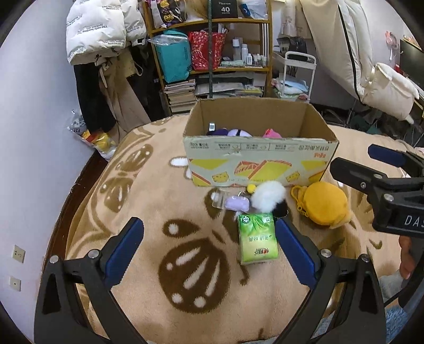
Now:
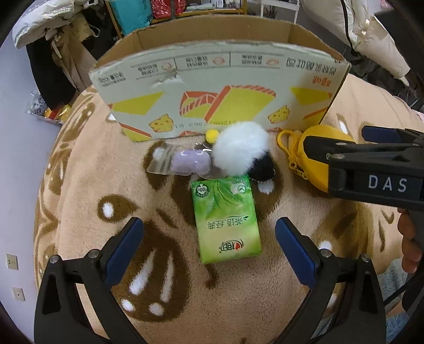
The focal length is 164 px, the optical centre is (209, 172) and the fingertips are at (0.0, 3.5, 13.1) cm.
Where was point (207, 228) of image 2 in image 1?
[248, 241]
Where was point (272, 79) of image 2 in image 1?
[290, 157]
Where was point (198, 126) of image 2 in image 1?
[243, 181]
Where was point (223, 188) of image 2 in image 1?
[258, 219]
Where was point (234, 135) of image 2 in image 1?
[266, 189]
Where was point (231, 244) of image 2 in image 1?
[261, 250]
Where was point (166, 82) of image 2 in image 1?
[231, 154]
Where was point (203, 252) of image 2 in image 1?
[244, 254]
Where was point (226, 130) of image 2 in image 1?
[260, 186]
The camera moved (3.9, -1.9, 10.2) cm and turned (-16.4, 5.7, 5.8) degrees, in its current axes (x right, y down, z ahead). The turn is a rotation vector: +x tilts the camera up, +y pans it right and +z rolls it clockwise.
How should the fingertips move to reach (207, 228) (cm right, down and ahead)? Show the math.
Same point in image 1: (248, 241)
Lens distortion: too large to triangulate
Depth by eye ~ 12.8 cm
Right of the camera ~ -0.1 cm
Down from the camera ~ 4.6 cm
Offset = (right, down, depth) - fingertips = (-0.1, 4.6, 12.8) - (0.0, 3.5, 13.1) = (-0.1, 1.1, -0.3) cm
Between the fingers? yes
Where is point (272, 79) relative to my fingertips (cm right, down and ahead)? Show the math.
Same point in image 1: (290, 157)
Lens distortion: too large to triangulate
Depth by eye ~ 11.5 cm
Right of the camera ~ 5.3 cm
Down from the camera ~ -7.9 cm
Offset = (right, down, depth) - fingertips = (5.3, -7.9, 11.5) - (0.0, 3.5, 13.1) = (5.3, -11.4, -1.6) cm
Between the fingers? no
